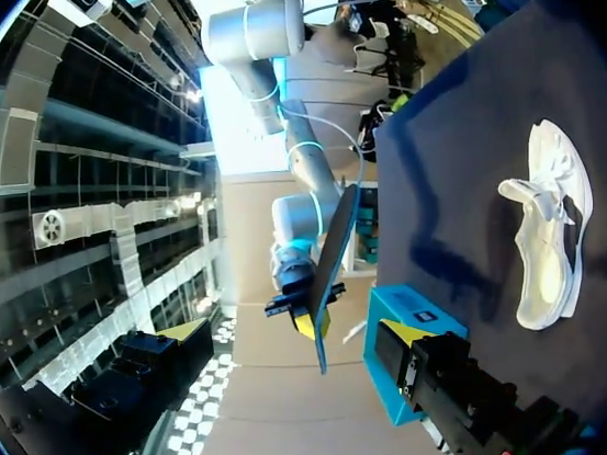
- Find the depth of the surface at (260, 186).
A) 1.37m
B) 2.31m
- B)
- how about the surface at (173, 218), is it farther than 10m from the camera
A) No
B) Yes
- A)
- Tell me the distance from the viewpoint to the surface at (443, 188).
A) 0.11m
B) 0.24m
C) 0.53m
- C)
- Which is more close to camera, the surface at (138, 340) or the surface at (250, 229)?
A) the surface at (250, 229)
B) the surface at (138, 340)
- B)
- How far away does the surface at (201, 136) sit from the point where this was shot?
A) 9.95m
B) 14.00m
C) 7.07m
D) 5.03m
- C)
